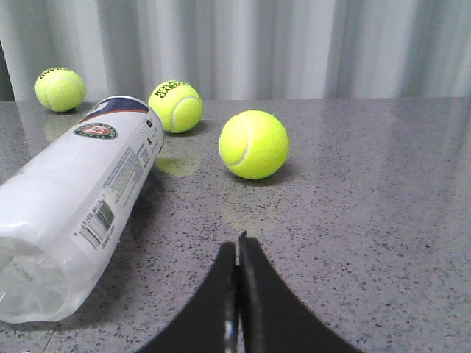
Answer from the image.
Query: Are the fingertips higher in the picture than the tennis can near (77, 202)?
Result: No
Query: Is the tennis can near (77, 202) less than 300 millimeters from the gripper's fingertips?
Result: Yes
